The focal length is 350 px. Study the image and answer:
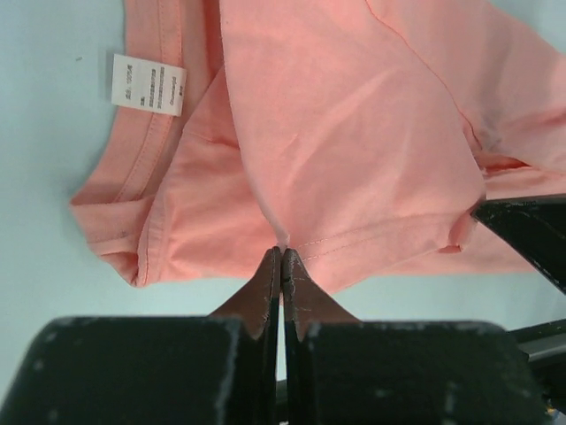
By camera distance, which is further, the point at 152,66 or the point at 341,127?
the point at 341,127

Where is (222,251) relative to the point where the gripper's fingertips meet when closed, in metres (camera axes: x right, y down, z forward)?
(-0.037, 0.005, 0.066)

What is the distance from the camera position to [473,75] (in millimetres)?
264

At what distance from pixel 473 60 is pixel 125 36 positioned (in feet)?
0.81

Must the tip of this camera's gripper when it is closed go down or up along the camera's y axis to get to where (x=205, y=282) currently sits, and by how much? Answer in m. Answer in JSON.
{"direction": "down", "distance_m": 0.027}

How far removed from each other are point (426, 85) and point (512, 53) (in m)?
0.11

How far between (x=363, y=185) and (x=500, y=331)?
0.17 metres

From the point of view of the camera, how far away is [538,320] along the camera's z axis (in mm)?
418

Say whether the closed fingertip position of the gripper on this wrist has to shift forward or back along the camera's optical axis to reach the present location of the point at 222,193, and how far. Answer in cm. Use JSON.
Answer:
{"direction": "forward", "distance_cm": 5.5}

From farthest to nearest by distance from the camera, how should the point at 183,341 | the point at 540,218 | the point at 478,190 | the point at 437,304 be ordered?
the point at 437,304, the point at 478,190, the point at 540,218, the point at 183,341

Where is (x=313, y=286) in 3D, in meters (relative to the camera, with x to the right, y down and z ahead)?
(0.008, 0.021, 0.099)

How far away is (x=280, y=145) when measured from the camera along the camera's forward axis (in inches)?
7.05

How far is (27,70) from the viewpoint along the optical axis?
16.2 centimetres

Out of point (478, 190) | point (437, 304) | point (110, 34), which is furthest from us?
point (437, 304)

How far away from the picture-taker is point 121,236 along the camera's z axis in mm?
185

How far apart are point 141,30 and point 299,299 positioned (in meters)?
0.16

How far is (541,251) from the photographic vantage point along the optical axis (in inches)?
8.11

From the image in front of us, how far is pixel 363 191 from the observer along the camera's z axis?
19.4cm

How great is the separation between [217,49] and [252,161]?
0.07 meters

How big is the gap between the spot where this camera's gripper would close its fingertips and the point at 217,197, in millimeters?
72

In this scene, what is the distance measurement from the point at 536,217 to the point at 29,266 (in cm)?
29.6

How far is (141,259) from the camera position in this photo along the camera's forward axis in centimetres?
18.6

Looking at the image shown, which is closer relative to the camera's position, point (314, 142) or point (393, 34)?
point (314, 142)

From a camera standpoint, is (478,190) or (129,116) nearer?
(129,116)

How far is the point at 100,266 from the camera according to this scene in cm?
19.6

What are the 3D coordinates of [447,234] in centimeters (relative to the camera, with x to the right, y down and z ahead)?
(11.2, 1.4, 23.2)

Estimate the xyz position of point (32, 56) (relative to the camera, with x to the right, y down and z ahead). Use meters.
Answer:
(-0.121, -0.076, 0.161)
